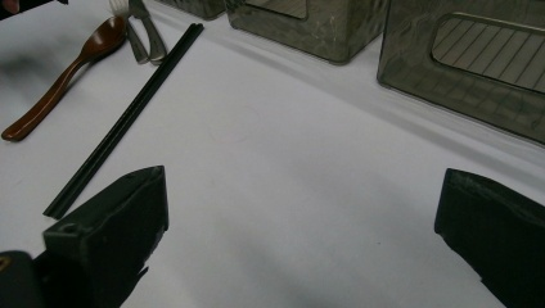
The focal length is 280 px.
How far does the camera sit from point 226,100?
22.5 cm

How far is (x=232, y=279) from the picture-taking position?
13.9 cm

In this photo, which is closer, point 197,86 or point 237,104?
point 237,104

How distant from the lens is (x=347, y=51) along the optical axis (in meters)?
0.223

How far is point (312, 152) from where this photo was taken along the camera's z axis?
7.07 inches

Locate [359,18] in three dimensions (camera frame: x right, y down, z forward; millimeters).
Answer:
(66, -103, 212)

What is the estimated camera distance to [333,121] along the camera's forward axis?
193mm

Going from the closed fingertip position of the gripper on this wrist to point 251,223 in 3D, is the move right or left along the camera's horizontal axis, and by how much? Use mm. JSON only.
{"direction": "left", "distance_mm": 21}

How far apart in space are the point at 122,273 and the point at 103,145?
0.179 meters

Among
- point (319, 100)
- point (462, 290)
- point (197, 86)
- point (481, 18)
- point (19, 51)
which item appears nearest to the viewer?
point (462, 290)

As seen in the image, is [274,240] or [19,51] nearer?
[274,240]

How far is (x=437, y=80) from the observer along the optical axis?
6.98 inches

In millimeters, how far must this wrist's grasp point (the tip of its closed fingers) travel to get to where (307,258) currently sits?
54

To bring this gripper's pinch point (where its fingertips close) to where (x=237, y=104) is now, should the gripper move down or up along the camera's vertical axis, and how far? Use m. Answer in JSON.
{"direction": "up", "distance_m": 0.045}

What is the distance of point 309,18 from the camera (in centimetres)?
22.1

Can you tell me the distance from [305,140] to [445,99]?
9.5 cm

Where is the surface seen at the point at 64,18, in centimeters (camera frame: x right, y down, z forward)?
(-29.7, -19.4, 39.7)

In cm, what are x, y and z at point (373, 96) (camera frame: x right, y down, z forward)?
(7.3, -4.1, 20.2)

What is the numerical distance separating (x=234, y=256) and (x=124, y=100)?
183 millimetres

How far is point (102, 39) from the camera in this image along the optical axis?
1.000 ft

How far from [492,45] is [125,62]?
31.0 centimetres

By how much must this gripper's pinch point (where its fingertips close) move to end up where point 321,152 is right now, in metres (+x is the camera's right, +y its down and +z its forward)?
(0.023, -0.008, 0.066)

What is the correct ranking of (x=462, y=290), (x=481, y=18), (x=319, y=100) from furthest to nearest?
1. (x=319, y=100)
2. (x=481, y=18)
3. (x=462, y=290)

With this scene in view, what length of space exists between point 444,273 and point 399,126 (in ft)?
0.303

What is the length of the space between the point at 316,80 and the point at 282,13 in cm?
6.8

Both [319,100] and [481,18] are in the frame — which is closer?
[481,18]

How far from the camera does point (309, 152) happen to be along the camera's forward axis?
18.0 cm
